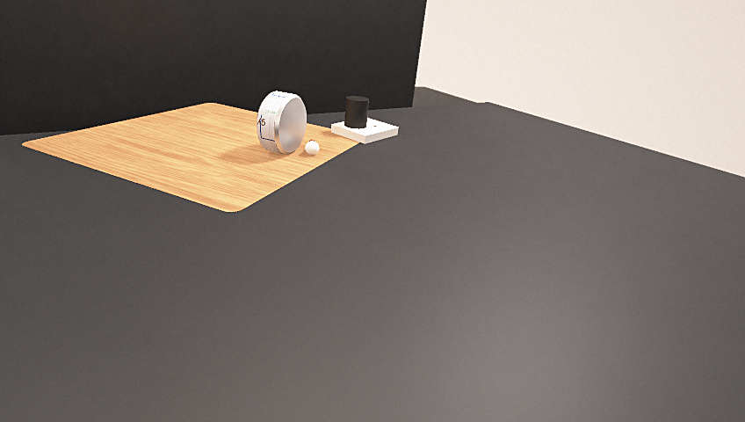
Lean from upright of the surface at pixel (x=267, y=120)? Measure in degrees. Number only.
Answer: 17
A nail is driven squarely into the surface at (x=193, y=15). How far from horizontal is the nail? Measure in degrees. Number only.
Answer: 0
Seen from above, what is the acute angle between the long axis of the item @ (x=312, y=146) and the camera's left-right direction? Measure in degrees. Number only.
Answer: 83
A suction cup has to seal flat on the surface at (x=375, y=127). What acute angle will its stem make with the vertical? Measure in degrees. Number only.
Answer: 1
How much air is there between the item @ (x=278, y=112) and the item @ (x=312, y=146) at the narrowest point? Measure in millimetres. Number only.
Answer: 9
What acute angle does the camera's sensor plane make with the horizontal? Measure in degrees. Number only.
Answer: 63
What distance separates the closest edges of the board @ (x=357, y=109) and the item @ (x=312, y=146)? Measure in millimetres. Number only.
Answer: 85
